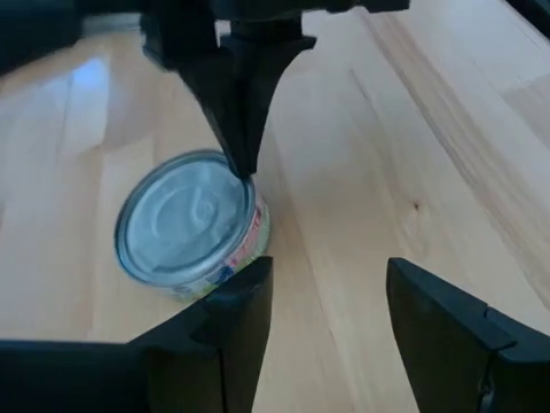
distance camera the spot at (360, 383)
Measure in m. No need to be exact. -> 0.16 m
Between the spot at (464, 88) and the spot at (485, 212), what's the distance? Measure in m. No need to be exact. -> 0.09 m
distance camera the spot at (464, 88)
Measure in m. No need to be exact. -> 0.22 m
Could you estimate how far the spot at (501, 68) is from the camera? Measure in m. No need to be exact. -> 0.22 m
